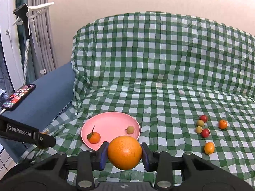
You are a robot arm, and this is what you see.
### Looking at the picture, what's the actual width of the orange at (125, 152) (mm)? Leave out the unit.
33

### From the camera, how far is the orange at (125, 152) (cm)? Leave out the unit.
11.7

